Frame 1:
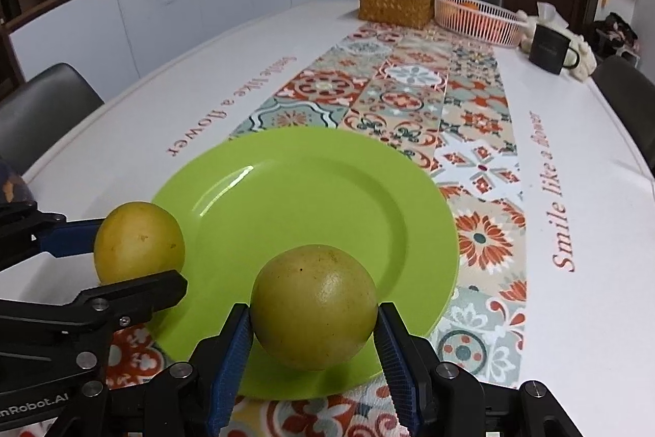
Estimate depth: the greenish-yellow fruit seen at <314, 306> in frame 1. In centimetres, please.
9.6
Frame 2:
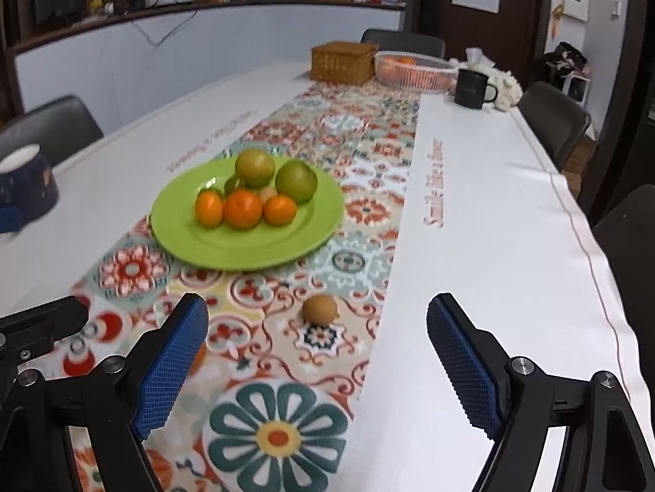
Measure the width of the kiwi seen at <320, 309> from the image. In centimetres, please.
2.9
